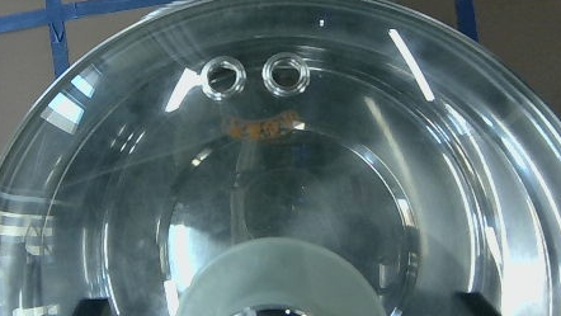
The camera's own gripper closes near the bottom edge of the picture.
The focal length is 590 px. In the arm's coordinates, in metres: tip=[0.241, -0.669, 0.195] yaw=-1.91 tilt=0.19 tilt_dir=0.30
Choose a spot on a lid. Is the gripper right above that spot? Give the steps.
Lid: at (298, 140)
Where the gripper would land: (277, 309)
Error right in the picture ~ 0.006 m
Error up in the picture ~ 0.043 m
Picture right, in the arm's axes = (cos(yaw), sin(yaw)) = (cos(-1.91), sin(-1.91)) = (-0.333, -0.943)
Picture up, in the arm's axes = (-sin(yaw), cos(yaw)) = (0.943, -0.333)
Move = error right * picture right + error up * picture up = 0.006 * (-0.333, -0.943) + 0.043 * (0.943, -0.333) = (0.039, -0.020) m
Target = tip + move = (0.241, -0.669) + (0.039, -0.020) = (0.280, -0.689) m
Length of the move = sqrt(0.039**2 + (-0.020)**2) = 0.044 m
Lined up (within 0.02 m)? 0.044 >= 0.02, so no
